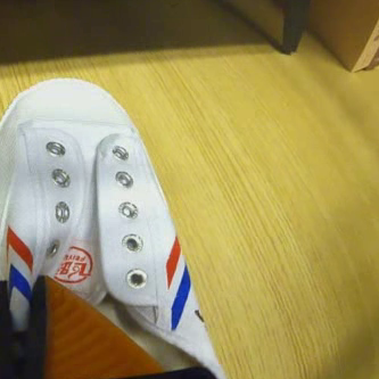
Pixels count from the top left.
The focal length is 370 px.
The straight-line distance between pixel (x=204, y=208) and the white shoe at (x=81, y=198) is 10.3 cm.
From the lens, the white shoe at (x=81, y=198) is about 15.6 cm away.
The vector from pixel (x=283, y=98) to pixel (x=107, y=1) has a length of 20.1 cm.
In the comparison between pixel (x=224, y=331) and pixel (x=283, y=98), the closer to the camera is pixel (x=224, y=331).
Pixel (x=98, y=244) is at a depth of 15.2 cm.
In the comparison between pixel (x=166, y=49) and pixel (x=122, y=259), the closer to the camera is pixel (x=122, y=259).
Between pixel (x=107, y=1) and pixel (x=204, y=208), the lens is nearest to pixel (x=204, y=208).
